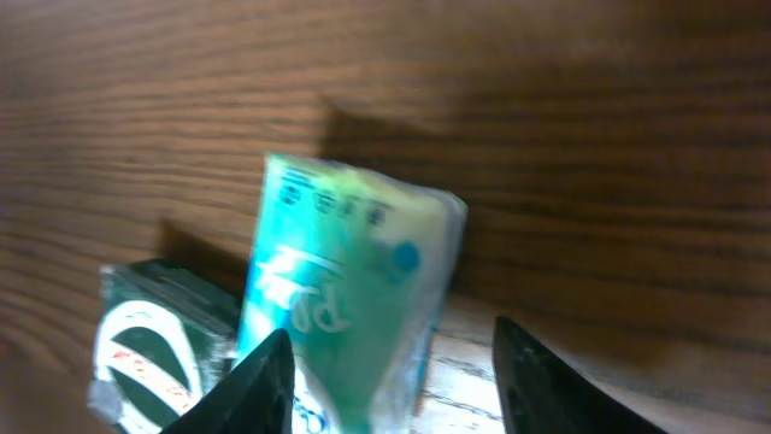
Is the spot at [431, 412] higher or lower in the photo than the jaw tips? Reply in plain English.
The spot at [431, 412] is lower in the photo.

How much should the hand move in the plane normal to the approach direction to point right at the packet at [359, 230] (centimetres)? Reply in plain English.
Aligning the claw with the packet at [359, 230] in the gripper's frame takes 0.5 cm to the left and 3.1 cm up.

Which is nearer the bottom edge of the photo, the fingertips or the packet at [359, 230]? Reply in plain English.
The fingertips are nearer the bottom of the photo than the packet at [359, 230].

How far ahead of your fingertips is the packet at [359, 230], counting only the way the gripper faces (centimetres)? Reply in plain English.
The approach depth from the fingertips to the packet at [359, 230] is about 0.7 cm.

